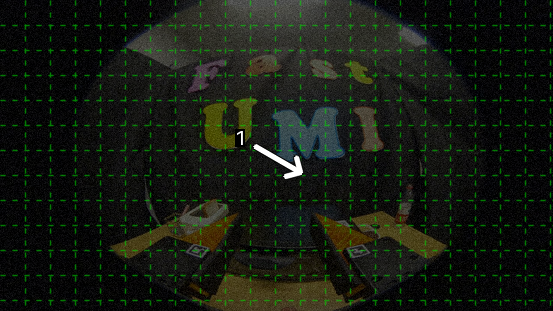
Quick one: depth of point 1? About 0.677 m from the camera.
